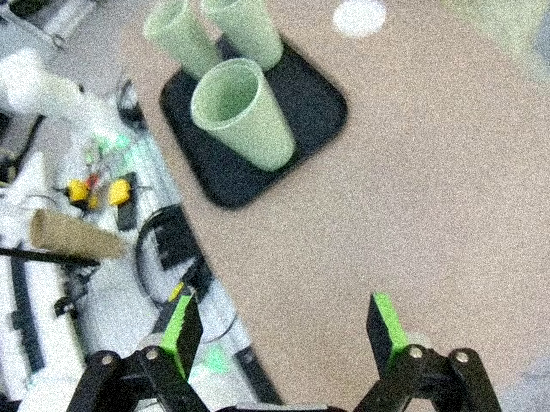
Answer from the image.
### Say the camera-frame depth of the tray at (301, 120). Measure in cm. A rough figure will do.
Approximately 46 centimeters.

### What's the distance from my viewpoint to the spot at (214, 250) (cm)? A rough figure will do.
Approximately 47 centimeters.

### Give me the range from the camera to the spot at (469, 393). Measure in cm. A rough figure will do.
Approximately 7 centimeters.

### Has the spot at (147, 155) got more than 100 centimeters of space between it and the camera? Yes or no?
No.

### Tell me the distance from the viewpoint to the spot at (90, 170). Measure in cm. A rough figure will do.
Approximately 76 centimeters.

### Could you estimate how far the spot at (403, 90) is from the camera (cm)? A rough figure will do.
Approximately 42 centimeters.

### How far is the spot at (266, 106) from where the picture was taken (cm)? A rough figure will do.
Approximately 33 centimeters.

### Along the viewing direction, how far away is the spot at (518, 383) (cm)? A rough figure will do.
Approximately 28 centimeters.

